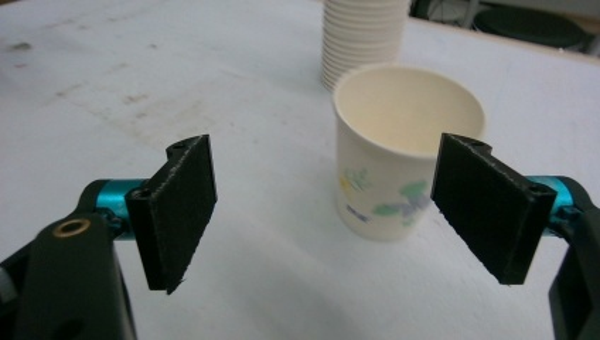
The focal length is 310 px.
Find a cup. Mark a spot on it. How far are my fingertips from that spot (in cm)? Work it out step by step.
Where the fingertips would meet: pixel (323, 187), depth ≈ 11.2 cm
Cup: pixel (396, 160), depth ≈ 13.2 cm
Ahead = object depth − fingertip depth = 13.2 − 11.2 = 2.0 cm
Right of the fingertips ≈ 3.3 cm
Down from the fingertips ≈ -1.0 cm
Straight-line distance = √(ahead² + right² + down²) = √(2.0² + 3.3² + (-1.0)²) = 4.0 cm
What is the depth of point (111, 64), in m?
0.335
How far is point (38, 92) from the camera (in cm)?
29.5
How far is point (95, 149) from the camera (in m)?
0.238
